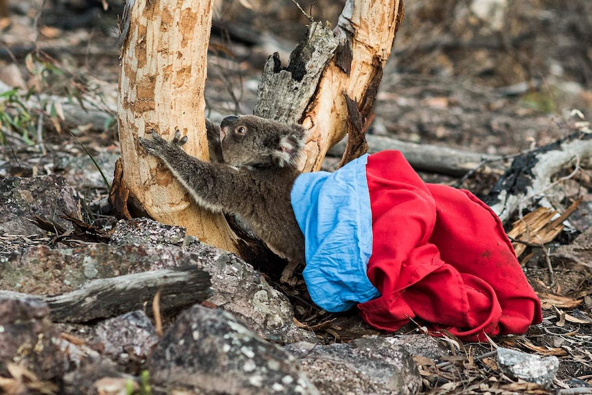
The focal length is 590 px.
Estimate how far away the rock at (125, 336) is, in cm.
237.5
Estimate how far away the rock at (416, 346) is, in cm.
313.9
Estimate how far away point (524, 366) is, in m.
2.779
